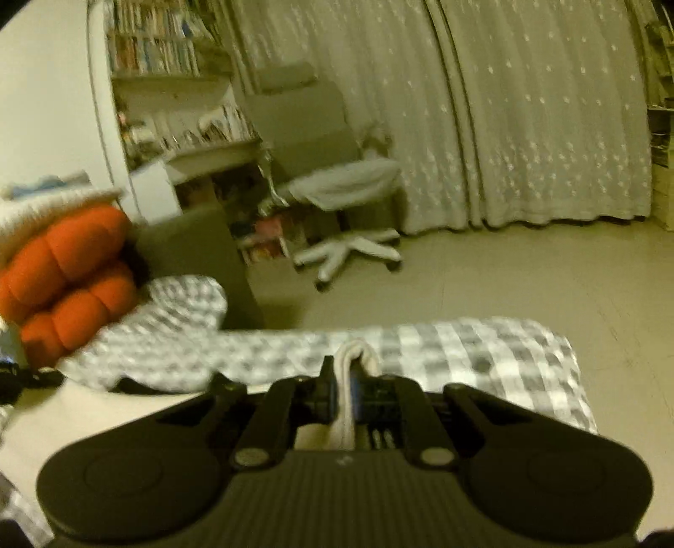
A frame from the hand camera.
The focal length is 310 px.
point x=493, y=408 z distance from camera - 72 millimeters
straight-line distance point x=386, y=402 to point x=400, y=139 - 1689 millimeters
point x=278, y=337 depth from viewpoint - 342 millimeters
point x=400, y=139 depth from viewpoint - 1524 millimeters
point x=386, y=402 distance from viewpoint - 89 millimeters
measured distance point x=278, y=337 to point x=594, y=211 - 1821 millimeters
